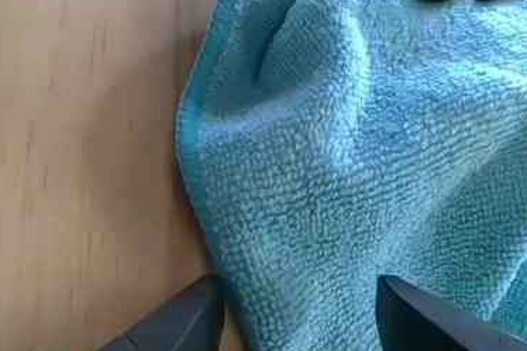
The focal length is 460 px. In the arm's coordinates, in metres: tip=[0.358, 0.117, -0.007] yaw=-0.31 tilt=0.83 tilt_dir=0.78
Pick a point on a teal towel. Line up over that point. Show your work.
Teal towel: pixel (402, 144)
Spot straight below the gripper: (299, 295)
Error right in the image ≈ 0.021 m
Error up in the image ≈ 0.037 m
Image right, in the arm's axes = (cos(yaw), sin(yaw)) = (cos(-0.31), sin(-0.31)) = (0.952, -0.305)
Image up, in the arm's axes = (-sin(yaw), cos(yaw)) = (0.305, 0.952)
Move = error right * image right + error up * image up = 0.021 * (0.952, -0.305) + 0.037 * (0.305, 0.952) = (0.031, 0.029) m
Goal = tip + move = (0.358, 0.117) + (0.031, 0.029) = (0.389, 0.146) m
Length of the move = sqrt(0.031^2 + 0.029^2) = 0.042 m
Lined up to begin with (within 0.02 m)? 0.042 >= 0.02, so no
